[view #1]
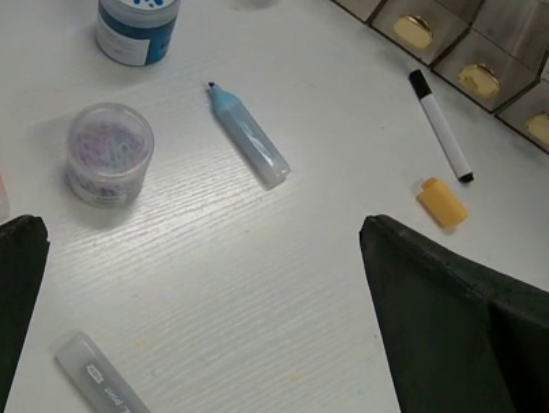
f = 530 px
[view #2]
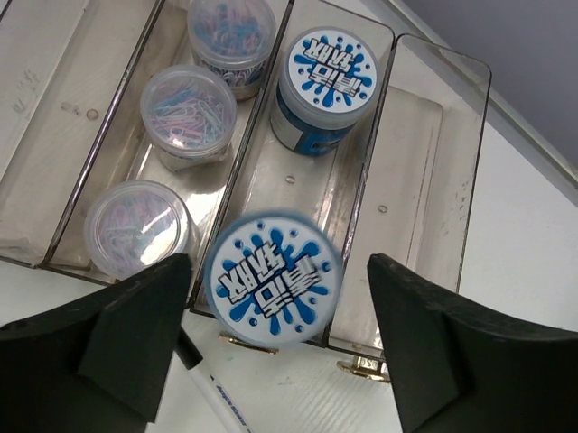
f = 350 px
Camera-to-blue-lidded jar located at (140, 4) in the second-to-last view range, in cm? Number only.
38.0

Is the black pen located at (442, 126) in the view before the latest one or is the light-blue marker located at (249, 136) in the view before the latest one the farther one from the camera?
black pen

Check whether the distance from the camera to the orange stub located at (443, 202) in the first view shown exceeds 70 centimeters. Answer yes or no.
no

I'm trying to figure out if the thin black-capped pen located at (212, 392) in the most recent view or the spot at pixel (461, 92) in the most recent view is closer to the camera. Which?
thin black-capped pen located at (212, 392) in the most recent view

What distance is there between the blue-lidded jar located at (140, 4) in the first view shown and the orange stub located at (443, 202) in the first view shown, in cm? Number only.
29.9

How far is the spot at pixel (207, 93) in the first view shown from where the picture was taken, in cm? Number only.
45.0

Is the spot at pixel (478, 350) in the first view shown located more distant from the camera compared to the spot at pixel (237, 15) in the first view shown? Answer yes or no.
no

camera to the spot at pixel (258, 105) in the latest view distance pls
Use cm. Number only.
22.3

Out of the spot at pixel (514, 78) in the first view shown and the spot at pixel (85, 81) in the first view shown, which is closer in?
spot at pixel (85, 81) in the first view shown

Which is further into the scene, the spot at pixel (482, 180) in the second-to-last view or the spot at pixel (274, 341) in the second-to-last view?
spot at pixel (482, 180) in the second-to-last view

